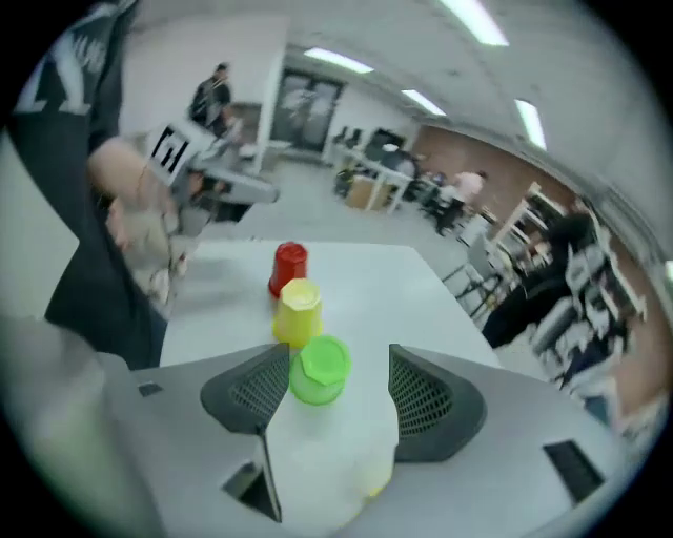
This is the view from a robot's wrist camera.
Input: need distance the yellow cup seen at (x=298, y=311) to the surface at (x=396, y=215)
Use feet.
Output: around 10.4 ft
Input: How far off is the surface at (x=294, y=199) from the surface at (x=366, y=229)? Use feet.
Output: around 3.9 ft
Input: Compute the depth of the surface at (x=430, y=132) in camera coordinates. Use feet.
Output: around 11.9 ft
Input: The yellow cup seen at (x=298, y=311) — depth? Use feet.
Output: around 0.5 ft
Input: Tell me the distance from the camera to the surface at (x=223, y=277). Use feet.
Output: around 0.8 ft
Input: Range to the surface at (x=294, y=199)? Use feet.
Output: around 7.5 ft
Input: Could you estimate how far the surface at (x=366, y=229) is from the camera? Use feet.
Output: around 7.1 ft
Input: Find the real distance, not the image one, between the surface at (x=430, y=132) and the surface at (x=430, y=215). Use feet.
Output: around 9.7 ft
